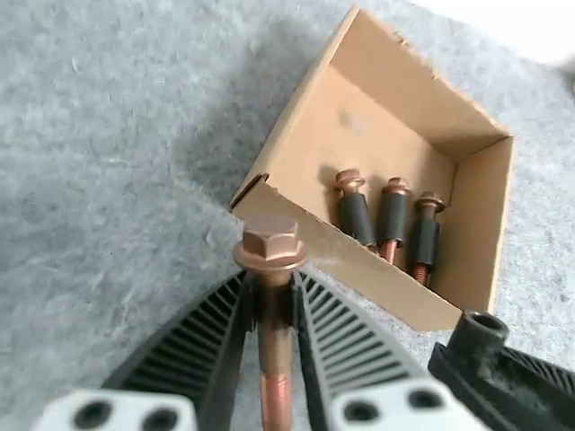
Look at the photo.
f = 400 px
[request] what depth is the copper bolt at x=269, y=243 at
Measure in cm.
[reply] 10.0
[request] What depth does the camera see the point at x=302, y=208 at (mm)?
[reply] 199
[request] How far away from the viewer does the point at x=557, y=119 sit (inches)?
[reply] 17.6
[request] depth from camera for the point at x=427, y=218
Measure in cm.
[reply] 28.3
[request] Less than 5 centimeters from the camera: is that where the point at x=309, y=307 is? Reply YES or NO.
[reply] NO.
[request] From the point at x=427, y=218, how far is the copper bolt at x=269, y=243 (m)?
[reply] 0.210
